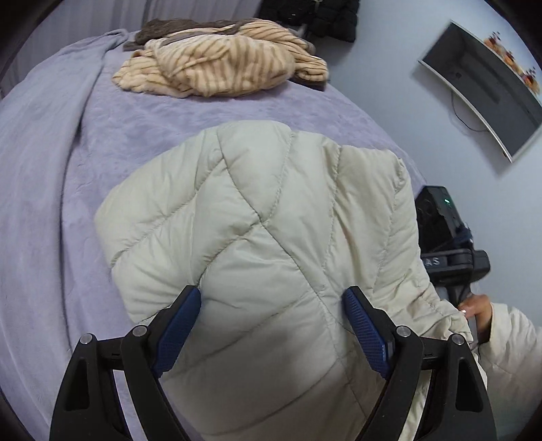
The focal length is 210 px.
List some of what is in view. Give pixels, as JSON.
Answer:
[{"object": "wall screen", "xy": [487, 91]}]

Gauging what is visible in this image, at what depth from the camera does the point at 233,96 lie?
1.142 feet

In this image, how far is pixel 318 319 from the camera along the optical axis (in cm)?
11.0

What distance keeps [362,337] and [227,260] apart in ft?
0.268

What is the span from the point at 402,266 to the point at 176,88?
0.433 m

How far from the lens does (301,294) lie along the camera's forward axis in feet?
0.366

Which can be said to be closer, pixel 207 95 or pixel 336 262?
pixel 336 262

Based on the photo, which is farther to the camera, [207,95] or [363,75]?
[363,75]

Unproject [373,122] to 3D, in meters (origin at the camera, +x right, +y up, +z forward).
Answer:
(0.292, 0.316, 0.496)

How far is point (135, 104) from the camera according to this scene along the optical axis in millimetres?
254

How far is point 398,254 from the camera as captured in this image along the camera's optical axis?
126mm

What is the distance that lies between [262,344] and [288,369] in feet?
0.071

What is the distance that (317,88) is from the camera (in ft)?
1.606

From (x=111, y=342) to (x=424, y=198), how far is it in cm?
29.5

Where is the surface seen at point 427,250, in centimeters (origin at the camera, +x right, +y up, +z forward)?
(18.8, -2.3, 20.2)

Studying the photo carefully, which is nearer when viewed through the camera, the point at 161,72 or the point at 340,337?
the point at 340,337

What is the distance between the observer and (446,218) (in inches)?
6.24

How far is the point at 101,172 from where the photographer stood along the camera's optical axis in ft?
0.596
